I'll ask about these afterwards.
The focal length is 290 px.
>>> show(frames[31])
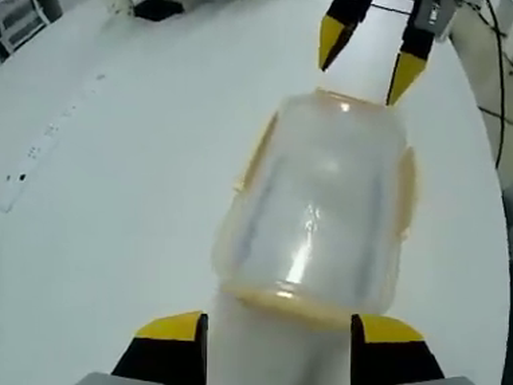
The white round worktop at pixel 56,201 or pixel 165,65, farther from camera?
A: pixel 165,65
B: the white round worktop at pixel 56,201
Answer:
A
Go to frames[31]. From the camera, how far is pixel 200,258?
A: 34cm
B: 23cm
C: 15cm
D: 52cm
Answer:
B
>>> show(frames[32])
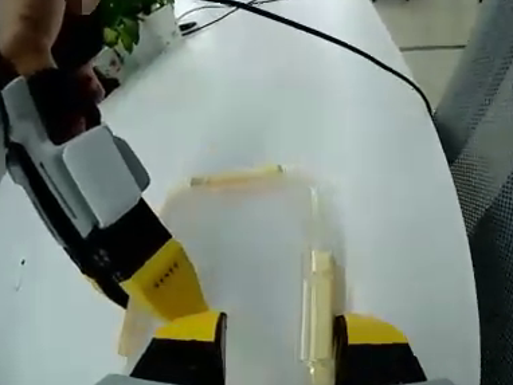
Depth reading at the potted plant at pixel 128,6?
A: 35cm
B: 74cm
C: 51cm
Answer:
C
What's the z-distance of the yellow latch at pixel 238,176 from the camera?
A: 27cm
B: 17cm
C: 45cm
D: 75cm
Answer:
A
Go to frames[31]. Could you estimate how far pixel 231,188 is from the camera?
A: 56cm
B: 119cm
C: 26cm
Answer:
C
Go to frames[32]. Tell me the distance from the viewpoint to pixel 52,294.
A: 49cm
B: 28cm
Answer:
B
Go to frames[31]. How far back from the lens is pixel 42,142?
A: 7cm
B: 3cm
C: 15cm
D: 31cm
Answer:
D
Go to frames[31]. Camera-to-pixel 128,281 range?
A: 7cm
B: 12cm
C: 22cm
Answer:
C
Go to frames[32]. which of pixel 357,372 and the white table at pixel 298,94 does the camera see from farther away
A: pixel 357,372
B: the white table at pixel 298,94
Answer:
B
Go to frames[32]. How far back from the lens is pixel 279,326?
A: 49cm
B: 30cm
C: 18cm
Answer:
C
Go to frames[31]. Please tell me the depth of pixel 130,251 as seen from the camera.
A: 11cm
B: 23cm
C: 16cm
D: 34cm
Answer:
B
